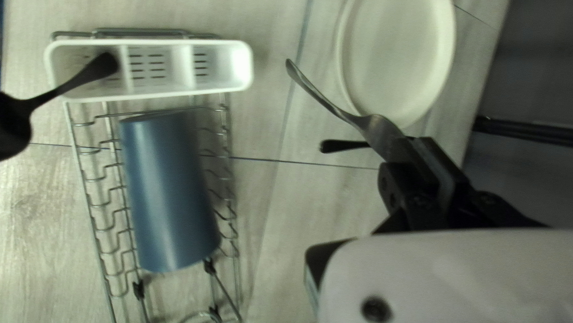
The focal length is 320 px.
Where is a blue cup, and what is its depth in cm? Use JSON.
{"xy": [168, 197], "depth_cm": 30.8}
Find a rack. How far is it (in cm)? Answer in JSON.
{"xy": [96, 209], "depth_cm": 36.5}
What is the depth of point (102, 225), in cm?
37.2
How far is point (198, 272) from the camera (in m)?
0.450
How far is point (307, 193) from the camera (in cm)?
51.3
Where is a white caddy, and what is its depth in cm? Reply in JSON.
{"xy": [178, 91], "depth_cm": 28.5}
